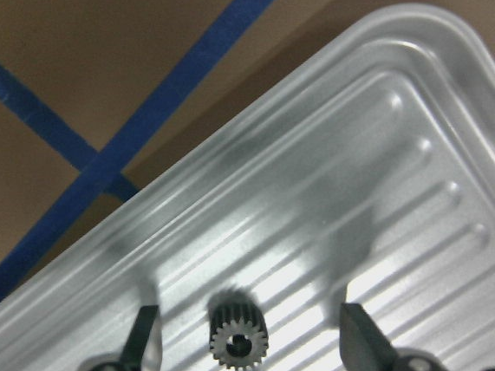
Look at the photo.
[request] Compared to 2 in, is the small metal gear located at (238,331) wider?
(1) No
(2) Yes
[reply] (1) No
